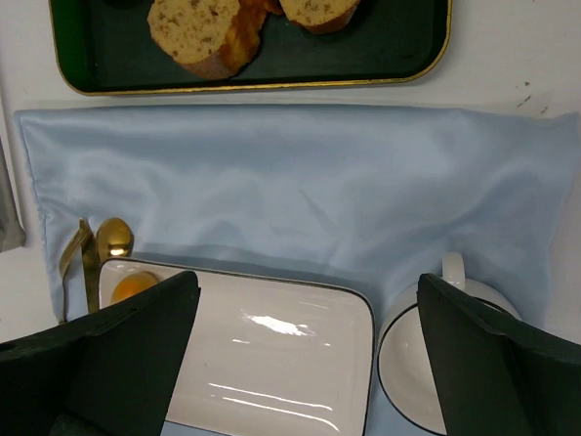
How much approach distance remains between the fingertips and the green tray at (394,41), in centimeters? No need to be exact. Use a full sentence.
The forward offset of the green tray at (394,41) from the gripper's fingertips along the tool axis is 20 cm.
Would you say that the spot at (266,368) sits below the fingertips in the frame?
Yes.
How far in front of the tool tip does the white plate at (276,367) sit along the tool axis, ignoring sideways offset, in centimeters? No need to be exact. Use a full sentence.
Ignoring sideways offset, the white plate at (276,367) is ahead of the fingertips along the approach axis by 4 cm.
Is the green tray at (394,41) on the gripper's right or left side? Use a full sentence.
To line up with the green tray at (394,41), the gripper must shift right.
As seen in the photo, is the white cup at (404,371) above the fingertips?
No.
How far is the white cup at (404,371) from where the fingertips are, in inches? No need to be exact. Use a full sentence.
Right now, the white cup at (404,371) is 7 in from the gripper tips.
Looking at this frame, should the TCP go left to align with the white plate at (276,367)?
yes
